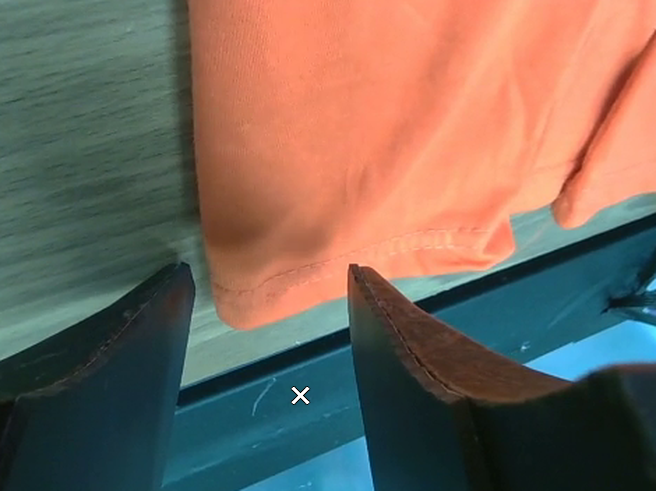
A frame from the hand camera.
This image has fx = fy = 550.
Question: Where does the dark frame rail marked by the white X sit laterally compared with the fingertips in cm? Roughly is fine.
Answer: right 1 cm

